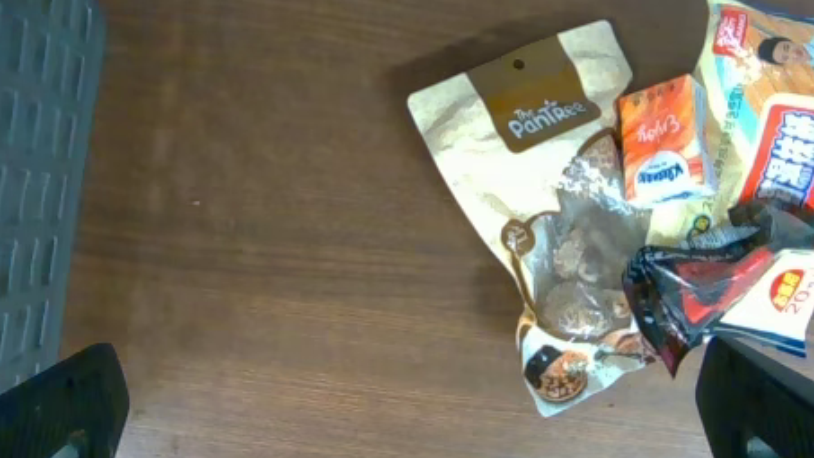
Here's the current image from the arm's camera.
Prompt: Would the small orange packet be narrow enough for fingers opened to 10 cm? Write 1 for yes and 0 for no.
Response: 1

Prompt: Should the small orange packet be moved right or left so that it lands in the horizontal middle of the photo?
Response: Left.

